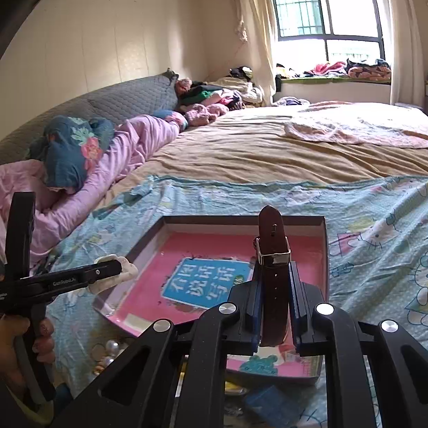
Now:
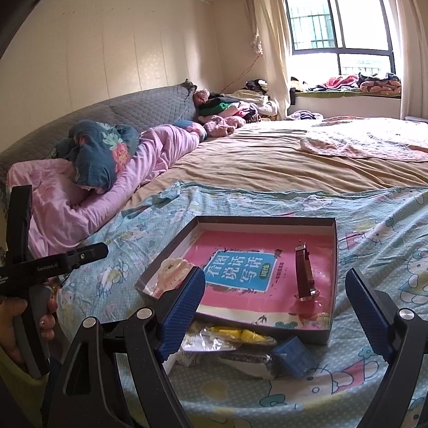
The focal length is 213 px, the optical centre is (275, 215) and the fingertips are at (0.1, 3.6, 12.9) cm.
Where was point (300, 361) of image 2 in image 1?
[279, 412]
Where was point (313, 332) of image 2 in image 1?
[296, 379]
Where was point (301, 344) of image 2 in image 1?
[279, 393]
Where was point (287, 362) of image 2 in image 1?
[263, 415]
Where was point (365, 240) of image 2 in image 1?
[362, 244]
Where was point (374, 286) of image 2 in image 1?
[375, 304]
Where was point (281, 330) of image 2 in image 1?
[254, 377]
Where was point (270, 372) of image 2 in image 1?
[243, 422]
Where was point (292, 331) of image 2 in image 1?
[267, 378]
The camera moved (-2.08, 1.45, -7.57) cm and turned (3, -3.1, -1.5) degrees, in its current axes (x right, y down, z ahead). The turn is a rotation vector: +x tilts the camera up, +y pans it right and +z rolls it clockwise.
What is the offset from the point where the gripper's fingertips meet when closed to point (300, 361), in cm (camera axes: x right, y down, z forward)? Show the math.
Match in image 1: (279, 412)
Lens distortion: too large to triangulate
Estimated depth: about 18.4 cm
Right of the camera: about 2.6 cm
Down from the camera: about 15.3 cm
From the fingertips = (right, down, depth) - fingertips = (2.6, 15.3, 18.4) - (0.1, 3.6, 12.9) = (2.5, 11.7, 5.5) cm
Between the fingers? no
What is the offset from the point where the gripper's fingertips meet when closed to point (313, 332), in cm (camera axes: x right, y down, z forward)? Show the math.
Match in image 1: (296, 379)
Lens distortion: too large to triangulate
Estimated depth: about 20.3 cm
Right of the camera: about 4.2 cm
Down from the camera: about 12.7 cm
From the fingertips = (right, down, depth) - fingertips = (4.2, 12.7, 20.3) - (0.1, 3.6, 12.9) = (4.1, 9.1, 7.4) cm
Between the fingers? no
